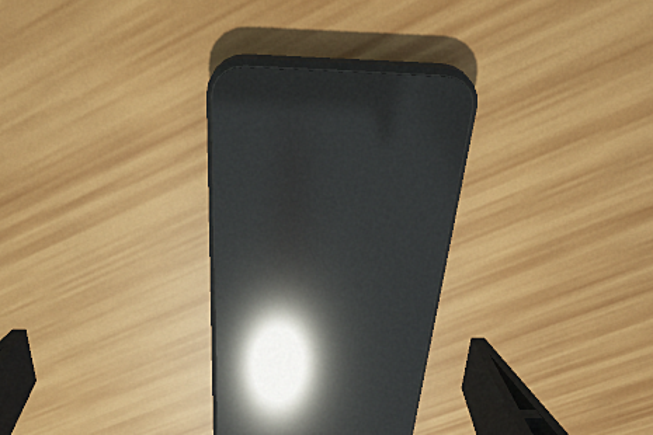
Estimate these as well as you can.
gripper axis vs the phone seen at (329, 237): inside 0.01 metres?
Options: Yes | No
No
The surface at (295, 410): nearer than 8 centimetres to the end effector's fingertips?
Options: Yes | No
No
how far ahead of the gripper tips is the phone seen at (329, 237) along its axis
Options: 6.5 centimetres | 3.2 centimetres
6.5 centimetres
